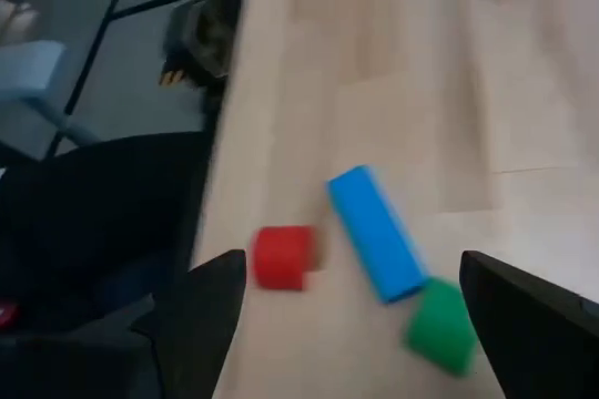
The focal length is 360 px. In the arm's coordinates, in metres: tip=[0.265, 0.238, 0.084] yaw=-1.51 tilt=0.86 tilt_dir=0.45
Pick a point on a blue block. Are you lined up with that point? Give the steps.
Blue block: pixel (382, 243)
Spot straight below the gripper: (403, 297)
Gap right in the picture: about -0.008 m
Gap up in the picture: about 0.028 m
Picture right, in the arm's axes = (cos(yaw), sin(yaw)) = (cos(-1.51), sin(-1.51)) = (0.061, -0.998)
Picture up, in the arm's axes = (-sin(yaw), cos(yaw)) = (0.998, 0.061)
Move = gap right * picture right + gap up * picture up = -0.008 * (0.061, -0.998) + 0.028 * (0.998, 0.061) = (0.027, 0.010) m
Goal = tip + move = (0.265, 0.238) + (0.027, 0.010) = (0.292, 0.248) m
Distance to move = sqrt(0.027^2 + 0.010^2) = 0.029 m
Lined up (within 0.02 m)? 0.029 >= 0.02, so no
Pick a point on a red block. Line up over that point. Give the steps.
Red block: pixel (284, 247)
Spot straight below the gripper: (403, 297)
Gap right in the picture: about -0.060 m
Gap up in the picture: about 0.029 m
Picture right, in the arm's axes = (cos(yaw), sin(yaw)) = (cos(-1.51), sin(-1.51)) = (0.061, -0.998)
Picture up, in the arm's axes = (-sin(yaw), cos(yaw)) = (0.998, 0.061)
Move = gap right * picture right + gap up * picture up = -0.060 * (0.061, -0.998) + 0.029 * (0.998, 0.061) = (0.025, 0.062) m
Goal = tip + move = (0.265, 0.238) + (0.025, 0.062) = (0.290, 0.300) m
Distance to move = sqrt(0.025^2 + 0.062^2) = 0.067 m
Lined up before the move (within 0.02 m)? 0.067 >= 0.02, so no
